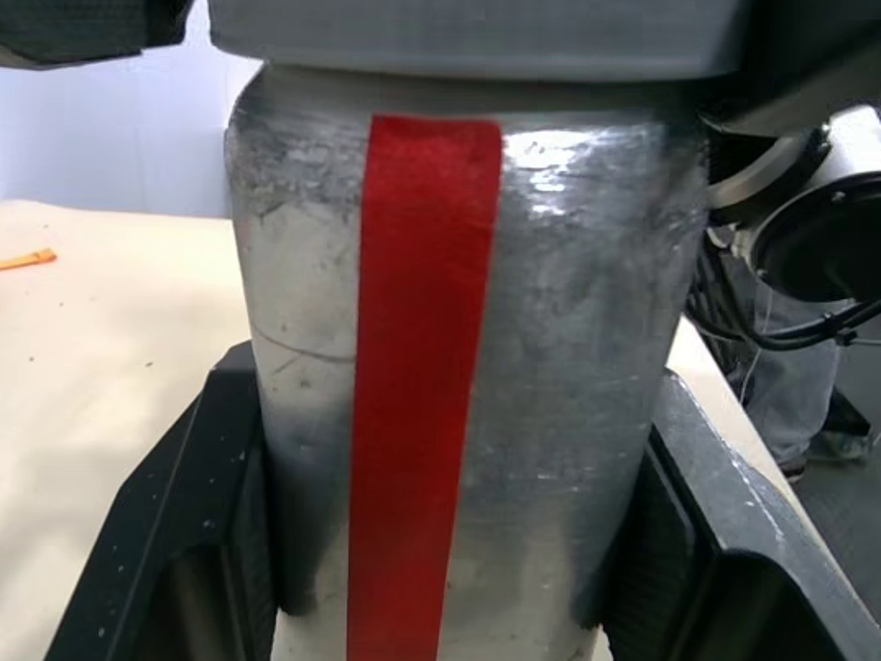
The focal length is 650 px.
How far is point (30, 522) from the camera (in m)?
0.286
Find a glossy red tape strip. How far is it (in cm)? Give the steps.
Pixel: (413, 406)
Edge pixels: (354, 407), (466, 417)
Apparent size = √((466 - 354)² + (417 - 407)²) = 112 px
Actual size ≈ 1.0 cm
Distance from the camera = focal length · actual size / apparent size = 650 · 1.0 / 112 = 5.8 cm
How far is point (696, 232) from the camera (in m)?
0.061
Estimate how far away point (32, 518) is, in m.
0.288
